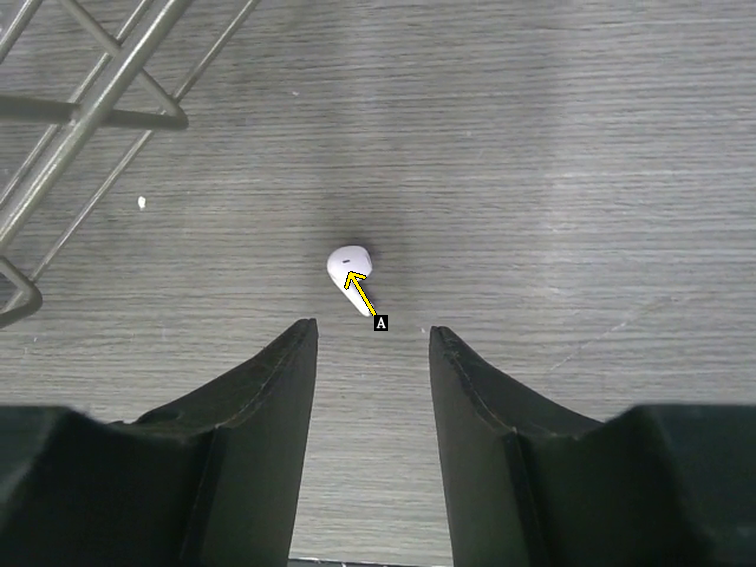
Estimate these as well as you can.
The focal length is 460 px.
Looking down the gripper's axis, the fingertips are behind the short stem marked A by 4.1 cm.
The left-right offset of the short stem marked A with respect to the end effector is 0.9 cm to the left.
